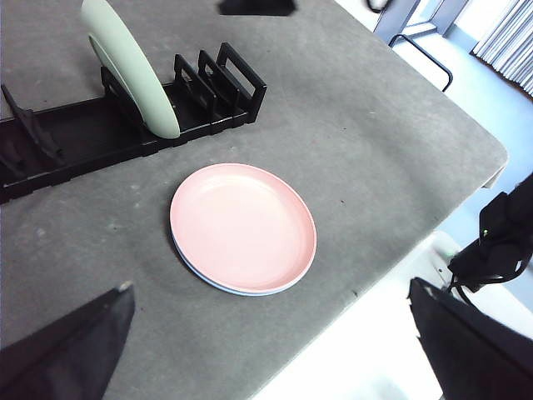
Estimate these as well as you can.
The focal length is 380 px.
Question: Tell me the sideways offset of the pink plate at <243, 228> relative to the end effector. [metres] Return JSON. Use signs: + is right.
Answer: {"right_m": -0.042}

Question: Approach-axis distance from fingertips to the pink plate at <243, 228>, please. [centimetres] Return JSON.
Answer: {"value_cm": 37.4}

